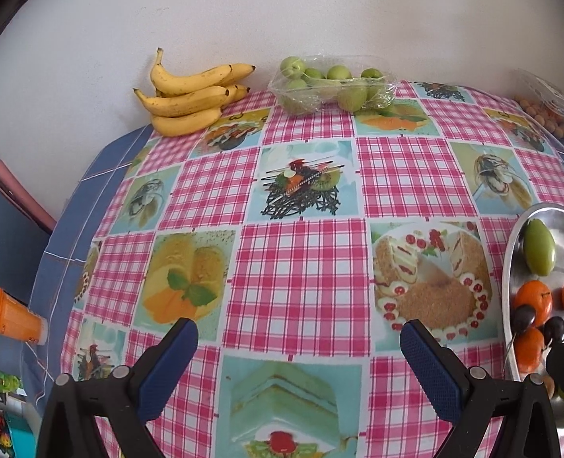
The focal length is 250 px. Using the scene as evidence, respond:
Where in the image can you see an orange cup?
(12,321)

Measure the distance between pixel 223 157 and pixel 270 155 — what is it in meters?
0.07

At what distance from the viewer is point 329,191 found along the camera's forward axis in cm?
24.5

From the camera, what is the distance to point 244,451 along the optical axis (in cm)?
12.9

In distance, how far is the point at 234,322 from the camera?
195mm

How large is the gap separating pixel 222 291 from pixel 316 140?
0.680ft

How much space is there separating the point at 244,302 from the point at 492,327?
8.54 inches

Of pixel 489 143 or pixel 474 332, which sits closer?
pixel 474 332

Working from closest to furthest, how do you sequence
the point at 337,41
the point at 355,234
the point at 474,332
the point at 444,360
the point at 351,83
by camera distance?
1. the point at 444,360
2. the point at 474,332
3. the point at 355,234
4. the point at 351,83
5. the point at 337,41

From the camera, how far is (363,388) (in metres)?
0.14

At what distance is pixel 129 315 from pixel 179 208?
144 mm

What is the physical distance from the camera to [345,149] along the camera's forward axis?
272mm

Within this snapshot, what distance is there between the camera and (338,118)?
1.017 feet

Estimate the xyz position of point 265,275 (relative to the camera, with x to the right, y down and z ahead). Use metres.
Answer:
(-0.014, 0.040, 0.212)

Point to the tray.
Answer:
[510,254]

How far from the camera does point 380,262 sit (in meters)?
0.19

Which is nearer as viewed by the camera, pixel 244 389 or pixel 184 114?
pixel 244 389

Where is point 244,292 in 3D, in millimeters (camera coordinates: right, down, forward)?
(-33, 56, 208)

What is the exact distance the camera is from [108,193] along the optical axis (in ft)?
1.26
